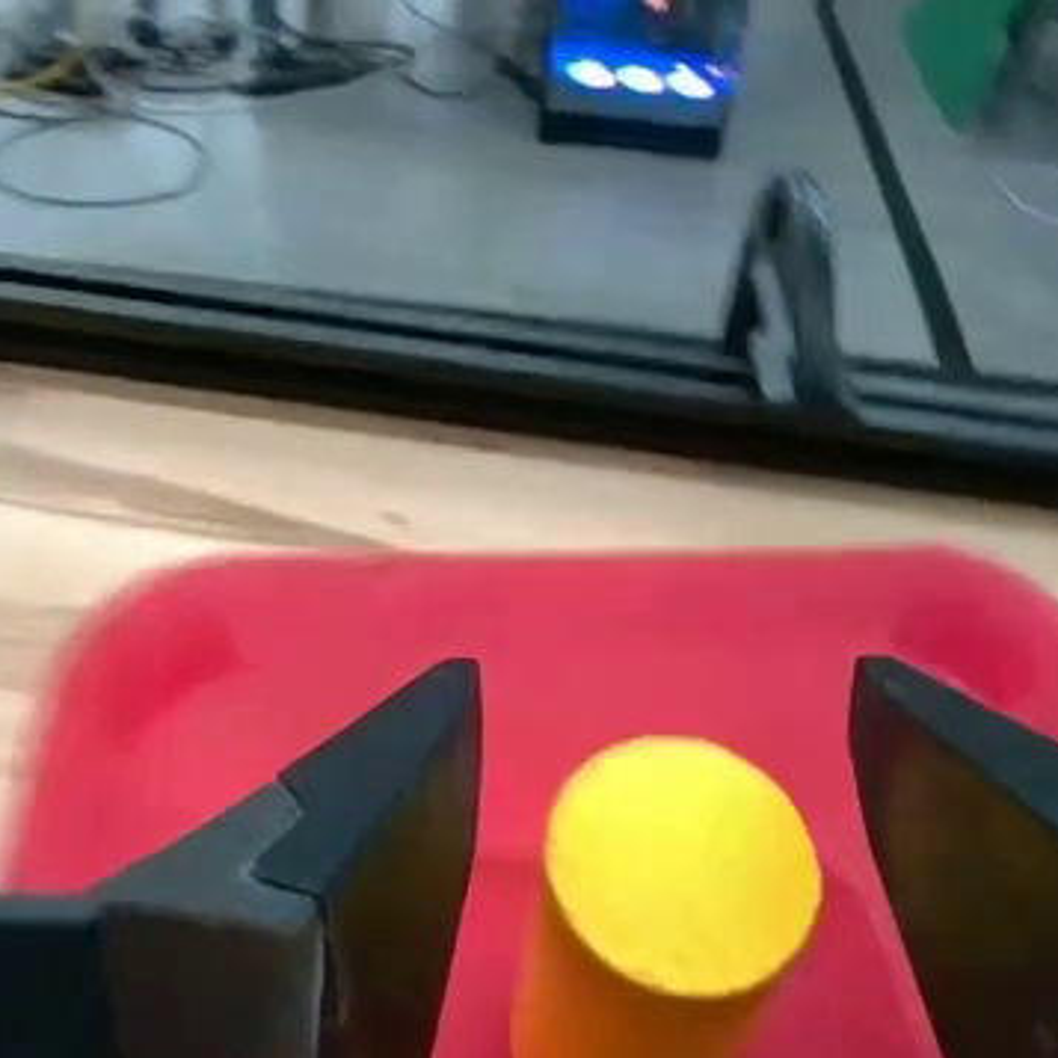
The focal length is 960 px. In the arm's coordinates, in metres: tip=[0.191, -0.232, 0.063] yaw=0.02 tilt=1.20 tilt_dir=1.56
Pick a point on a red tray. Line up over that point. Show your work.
Red tray: at (232, 662)
Going straight down, the gripper lands at: (609, 963)
Offset right in the image ≈ -0.072 m
Offset up in the image ≈ 0.052 m
Image right, in the arm's axes = (cos(yaw), sin(yaw)) = (cos(0.02), sin(0.02)) = (1.000, 0.020)
Image up, in the arm's axes = (-sin(yaw), cos(yaw)) = (-0.020, 1.000)
Move = offset right * image right + offset up * image up = -0.072 * (1.000, 0.020) + 0.052 * (-0.020, 1.000) = (-0.073, 0.051) m
Target = tip + move = (0.191, -0.232) + (-0.073, 0.051) = (0.118, -0.181) m
Distance to move = sqrt((-0.073)^2 + 0.051^2) = 0.089 m
Lined up before moving (within 0.02 m)? 0.089 >= 0.02, so no
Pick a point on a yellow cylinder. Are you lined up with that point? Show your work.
Yellow cylinder: at (680, 908)
Going straight down, the gripper lands at: (609, 963)
Offset right in the image ≈ 0.001 m
Offset up in the image ≈ -0.022 m (as if seen from straight overhead; perspective puts the point's pixel above the landing spot)
Image right, in the arm's axes = (cos(yaw), sin(yaw)) = (cos(0.02), sin(0.02)) = (1.000, 0.020)
Image up, in the arm's axes = (-sin(yaw), cos(yaw)) = (-0.020, 1.000)
Move = offset right * image right + offset up * image up = 0.001 * (1.000, 0.020) + (-0.022) * (-0.020, 1.000) = (0.001, -0.022) m
Target = tip + move = (0.191, -0.232) + (0.001, -0.022) = (0.192, -0.254) m
Distance to move = sqrt(0.001^2 + (-0.022)^2) = 0.022 m
Lined up (within 0.02 m)? 0.022 >= 0.02, so no
